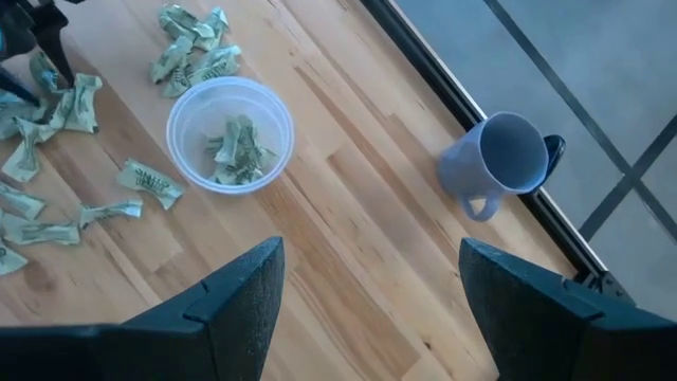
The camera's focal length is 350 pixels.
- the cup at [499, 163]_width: 4.5 inches
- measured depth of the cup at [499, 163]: 16.3 inches
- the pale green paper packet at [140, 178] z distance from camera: 13.6 inches
